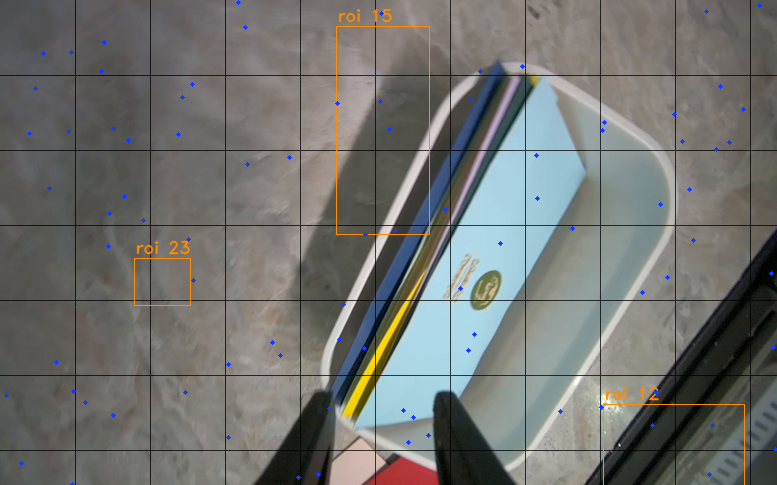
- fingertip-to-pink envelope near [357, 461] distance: 0.23m
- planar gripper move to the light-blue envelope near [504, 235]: right 0.08m and up 0.01m
